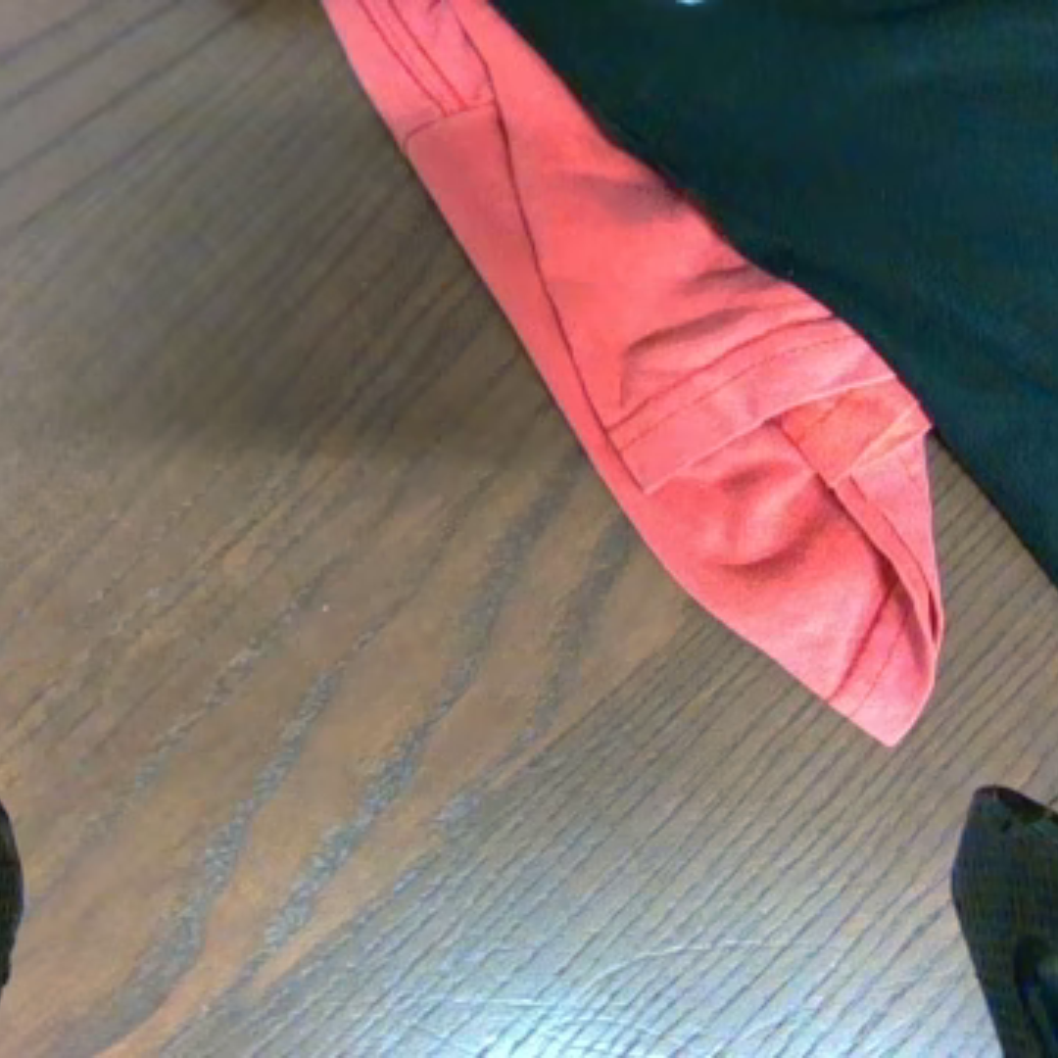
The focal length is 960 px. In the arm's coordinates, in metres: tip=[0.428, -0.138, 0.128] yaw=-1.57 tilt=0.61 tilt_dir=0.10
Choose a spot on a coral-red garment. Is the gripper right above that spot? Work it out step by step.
Coral-red garment: at (745, 421)
Where the gripper would land: (522, 769)
Gap right in the picture: about 0.051 m
Gap up in the picture: about 0.078 m
Picture right, in the arm's axes = (cos(yaw), sin(yaw)) = (cos(-1.57), sin(-1.57)) = (0.001, -1.000)
Picture up, in the arm's axes = (-sin(yaw), cos(yaw)) = (1.000, 0.001)
Move = gap right * picture right + gap up * picture up = 0.051 * (0.001, -1.000) + 0.078 * (1.000, 0.001) = (0.078, -0.051) m
Target = tip + move = (0.428, -0.138) + (0.078, -0.051) = (0.506, -0.189) m
Length of the move = sqrt(0.078^2 + (-0.051)^2) = 0.093 m
Lined up (within 0.02 m)? 0.093 >= 0.02, so no
